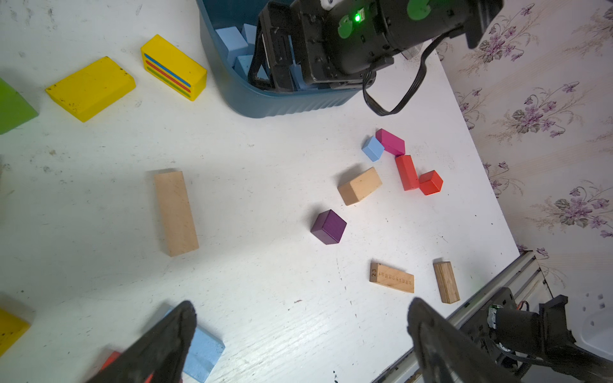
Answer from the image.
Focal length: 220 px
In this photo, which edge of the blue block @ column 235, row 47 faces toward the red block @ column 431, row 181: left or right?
right

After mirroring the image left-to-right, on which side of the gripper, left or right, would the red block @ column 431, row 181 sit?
left

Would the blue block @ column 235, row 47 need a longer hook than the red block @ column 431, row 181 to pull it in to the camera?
no

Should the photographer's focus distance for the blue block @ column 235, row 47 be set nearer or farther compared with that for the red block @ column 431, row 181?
nearer

